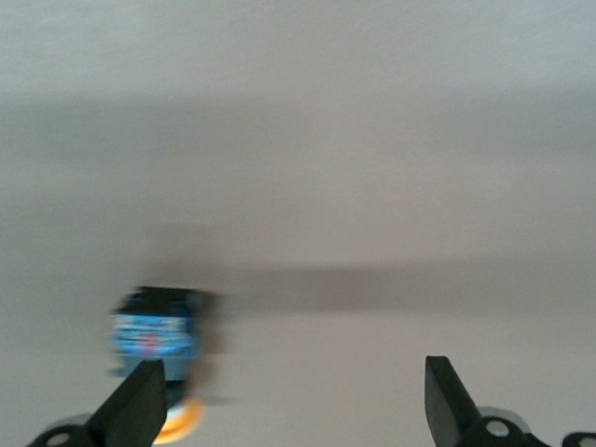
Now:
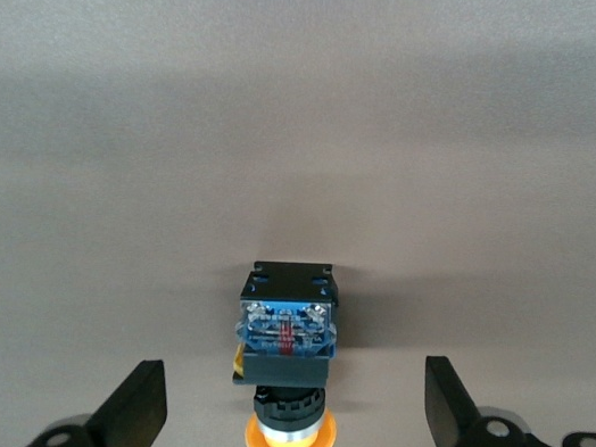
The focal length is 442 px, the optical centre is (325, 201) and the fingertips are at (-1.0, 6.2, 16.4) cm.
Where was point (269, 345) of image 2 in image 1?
[136, 347]
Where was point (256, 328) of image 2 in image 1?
[125, 335]
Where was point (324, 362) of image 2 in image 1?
[178, 360]
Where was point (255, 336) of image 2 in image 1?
[124, 340]
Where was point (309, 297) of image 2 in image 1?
[170, 313]
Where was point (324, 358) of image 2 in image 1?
[181, 358]
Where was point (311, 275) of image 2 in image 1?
[173, 297]
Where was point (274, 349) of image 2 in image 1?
[139, 350]
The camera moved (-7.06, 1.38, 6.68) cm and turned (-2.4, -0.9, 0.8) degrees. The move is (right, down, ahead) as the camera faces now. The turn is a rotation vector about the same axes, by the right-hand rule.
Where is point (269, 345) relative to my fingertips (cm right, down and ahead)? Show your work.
In image 1: (136, 347)
Lens distortion: small
Without the rotation = (136, 347) rotated by (2.4, 0.9, -0.8) degrees = (148, 328)
Shift in x = 148 - 269 = -121 px
Pixels from centre = 148 - 325 = -177 px
Depth = (focal length * move right - pixels from centre * move ahead) / shift = (442 * (-7.06) - (-177) * 6.68) / (-121) = (-3120.52 - (-1182.36)) / (-121) = -1938.16 / (-121) = 16.0 cm
Right of the camera = (x - centre x) * depth / focal length = (269 - 325) * 16.0 / 442 = -2.0 cm
Down from the camera = (y - centre y) * depth / focal length = (345 - 201) * 16.0 / 442 = 5.2 cm
From the fingertips = (right, down, depth) - fingertips = (-2.0, 5.2, 16.0) - (-1.0, 6.2, 16.4) = (-1.0, -1.0, -0.4) cm
Between the fingers? maybe
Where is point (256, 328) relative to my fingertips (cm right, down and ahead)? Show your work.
In image 1: (125, 335)
Lens distortion: small
Without the rotation = (125, 335) rotated by (2.4, 0.9, -0.8) degrees = (137, 317)
Shift in x = 137 - 256 = -119 px
Pixels from centre = 137 - 325 = -188 px
Depth = (focal length * move right - pixels from centre * move ahead) / shift = (442 * (-7.06) - (-188) * 6.68) / (-119) = (-3120.52 - (-1255.84)) / (-119) = -1864.68 / (-119) = 15.7 cm
Right of the camera = (x - centre x) * depth / focal length = (256 - 325) * 15.7 / 442 = -2.5 cm
Down from the camera = (y - centre y) * depth / focal length = (328 - 201) * 15.7 / 442 = 4.5 cm
From the fingertips = (right, down, depth) - fingertips = (-2.5, 4.5, 15.7) - (-1.0, 6.2, 16.4) = (-1.5, -1.7, -0.7) cm
Between the fingers? no
